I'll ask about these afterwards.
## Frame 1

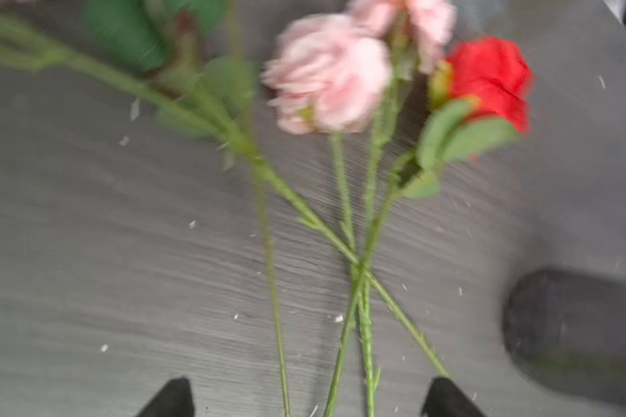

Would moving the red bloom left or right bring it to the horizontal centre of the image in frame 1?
left
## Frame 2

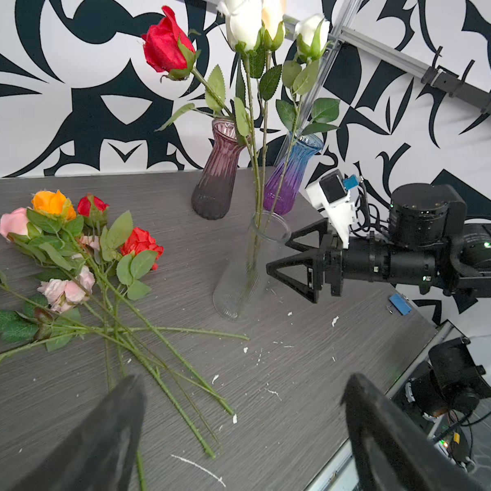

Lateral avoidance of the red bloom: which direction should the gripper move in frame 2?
right
